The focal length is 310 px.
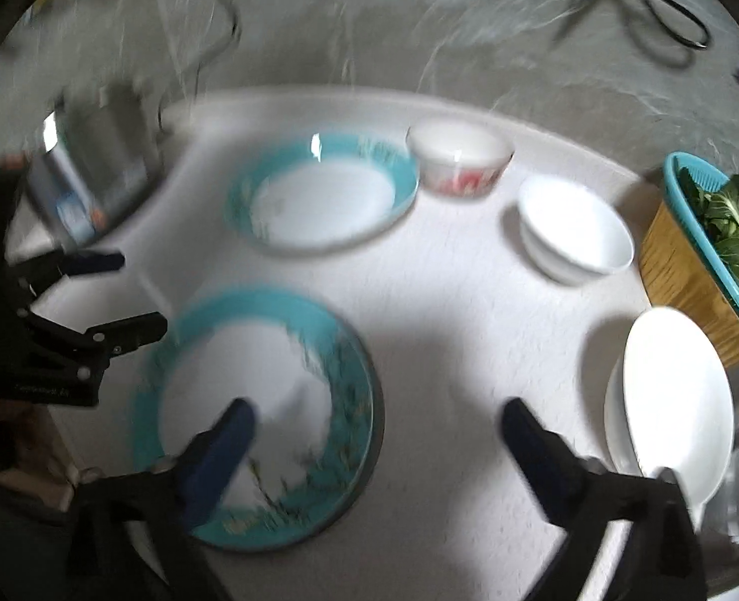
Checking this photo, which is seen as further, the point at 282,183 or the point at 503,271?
the point at 282,183

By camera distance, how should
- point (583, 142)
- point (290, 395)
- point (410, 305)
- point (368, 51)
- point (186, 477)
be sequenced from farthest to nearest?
point (368, 51), point (583, 142), point (410, 305), point (290, 395), point (186, 477)

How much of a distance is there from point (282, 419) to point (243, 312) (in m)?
0.092

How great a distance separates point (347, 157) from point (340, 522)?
0.375m

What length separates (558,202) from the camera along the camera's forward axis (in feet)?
0.829

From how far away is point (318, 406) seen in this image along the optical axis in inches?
7.30

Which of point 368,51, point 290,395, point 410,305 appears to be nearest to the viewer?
point 290,395

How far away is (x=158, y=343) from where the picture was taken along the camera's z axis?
0.212 metres

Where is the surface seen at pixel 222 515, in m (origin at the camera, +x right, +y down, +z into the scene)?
(-0.094, 0.133, 0.141)

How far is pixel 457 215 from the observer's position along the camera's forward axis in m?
0.290

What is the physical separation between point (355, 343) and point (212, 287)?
140 mm

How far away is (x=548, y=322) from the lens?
21.8cm

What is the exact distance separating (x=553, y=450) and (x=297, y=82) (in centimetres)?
55.8

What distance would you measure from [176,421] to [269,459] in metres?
0.078

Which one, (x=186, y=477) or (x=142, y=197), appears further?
(x=142, y=197)

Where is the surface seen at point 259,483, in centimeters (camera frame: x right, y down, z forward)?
(-6.9, 11.2, 15.6)

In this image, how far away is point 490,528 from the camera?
13.7 centimetres

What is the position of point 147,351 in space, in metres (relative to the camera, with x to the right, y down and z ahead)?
(-0.189, 0.041, 0.208)

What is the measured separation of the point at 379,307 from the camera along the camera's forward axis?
0.230m

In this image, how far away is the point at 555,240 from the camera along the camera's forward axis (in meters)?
0.268

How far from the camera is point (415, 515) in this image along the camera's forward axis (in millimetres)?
146

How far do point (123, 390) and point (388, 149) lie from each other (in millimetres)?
368

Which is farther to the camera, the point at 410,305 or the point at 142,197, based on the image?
the point at 142,197
